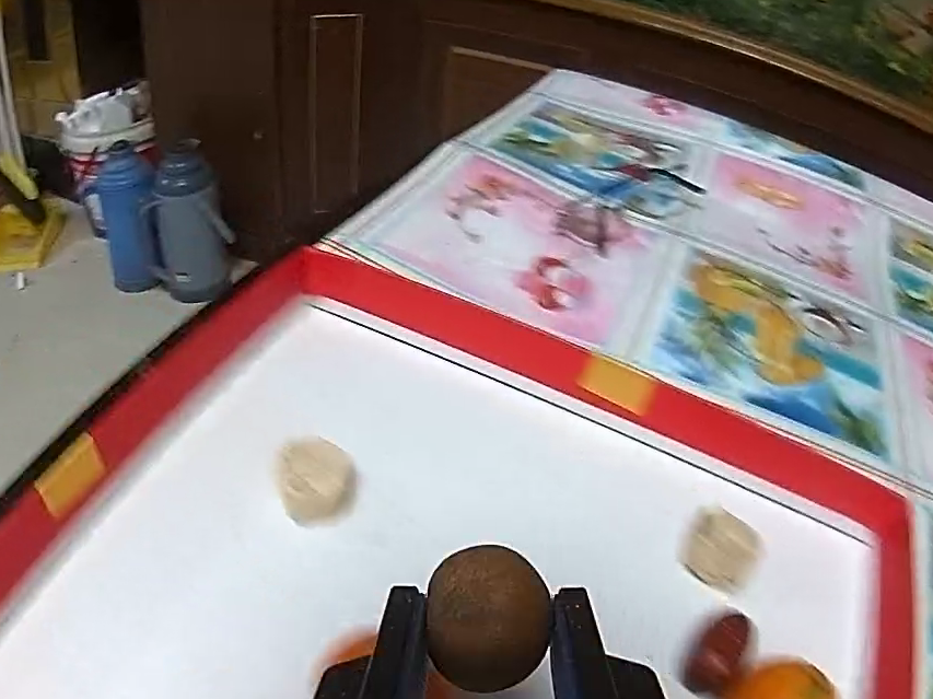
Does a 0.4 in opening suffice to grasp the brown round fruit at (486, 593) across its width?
No

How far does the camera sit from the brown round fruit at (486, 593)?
11.7 cm

